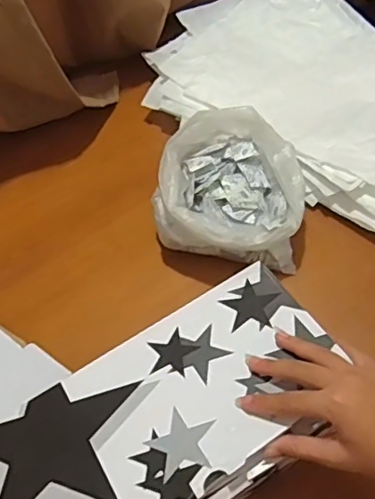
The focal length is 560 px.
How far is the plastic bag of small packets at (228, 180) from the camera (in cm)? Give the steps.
Opposite edges: (245, 106), (245, 263)
Physical size ≈ 18.0 cm
Apparent size = 263 - 106 = 157 px
Depth = focal length × physical size / apparent size = 560 × 18.0 / 157 = 64.2 cm
